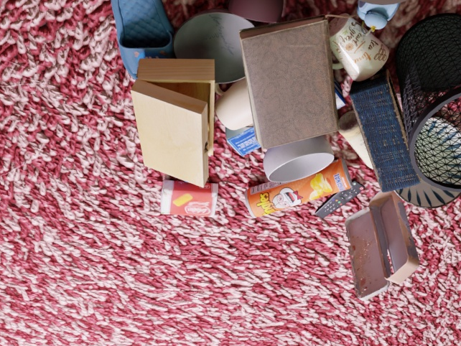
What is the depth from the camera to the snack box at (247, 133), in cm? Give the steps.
Opposite edges: (226, 139), (337, 83)
Physical span parallel to the image plane ≈ 22.9 cm
Span in the image = √((337 - 226)² + (139 - 83)²) = 124 px
Focal length ≈ 660 px
Depth = focal length × physical span / span in the image = 660 × 22.9 / 124 = 121.9 cm
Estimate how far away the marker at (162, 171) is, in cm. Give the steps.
Opposite edges: (144, 155), (185, 180)
Physical span parallel to the image plane ≈ 9.5 cm
Span in the image = √((185 - 144)² + (180 - 155)²) = 48 px
Depth = focal length × physical span / span in the image = 660 × 9.5 / 48 = 130.6 cm
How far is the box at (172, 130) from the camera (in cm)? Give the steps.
Opposite edges: (175, 58), (172, 177)
Physical span parallel to the image plane ≈ 20.3 cm
Span in the image = √((175 - 172)² + (177 - 58)²) = 119 px
Depth = focal length × physical span / span in the image = 660 × 20.3 / 119 = 112.6 cm
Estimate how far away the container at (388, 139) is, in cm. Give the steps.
Opposite edges: (366, 79), (400, 189)
Physical span parallel to the image plane ≈ 20.2 cm
Span in the image = √((400 - 366)² + (189 - 79)²) = 115 px
Depth = focal length × physical span / span in the image = 660 × 20.2 / 115 = 115.9 cm
